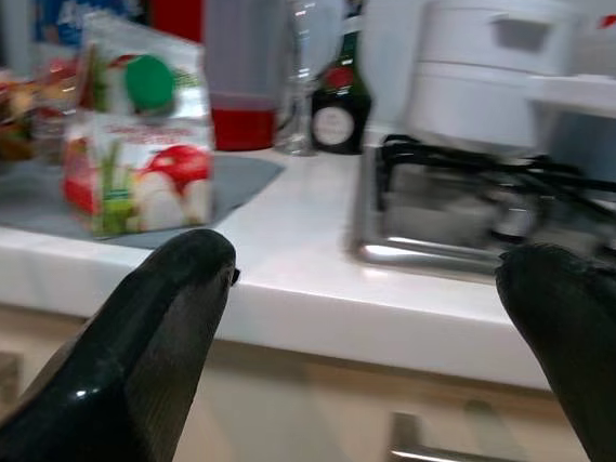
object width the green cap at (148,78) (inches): 1
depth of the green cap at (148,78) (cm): 25
